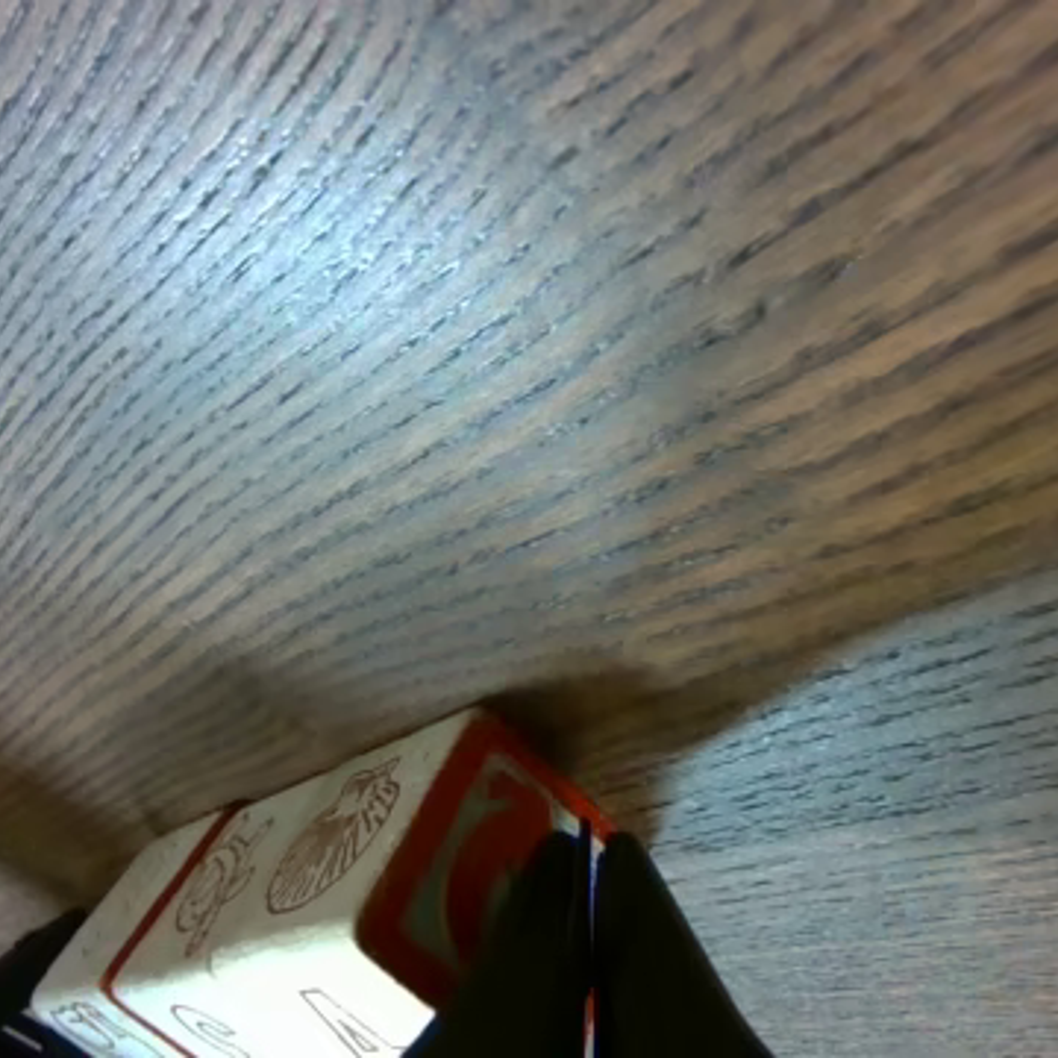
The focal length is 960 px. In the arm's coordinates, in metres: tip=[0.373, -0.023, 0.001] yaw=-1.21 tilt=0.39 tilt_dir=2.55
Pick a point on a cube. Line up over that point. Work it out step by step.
Cube: pixel (277, 938)
Going straight down, the gripper lands at: (626, 780)
Gap right in the picture ~ -0.028 m
Gap up in the picture ~ -0.003 m
Picture right, in the arm's axes = (cos(yaw), sin(yaw)) = (cos(-1.21), sin(-1.21)) = (0.353, -0.936)
Picture up, in the arm's axes = (-sin(yaw), cos(yaw)) = (0.936, 0.353)
Move = gap right * picture right + gap up * picture up = -0.028 * (0.353, -0.936) + (-0.003) * (0.936, 0.353) = (-0.013, 0.025) m
Goal = tip + move = (0.373, -0.023) + (-0.013, 0.025) = (0.360, 0.002) m
Distance to move = sqrt((-0.013)**2 + 0.025**2) = 0.028 m
Lined up to begin with (within 0.02 m)? 0.028 >= 0.02, so no
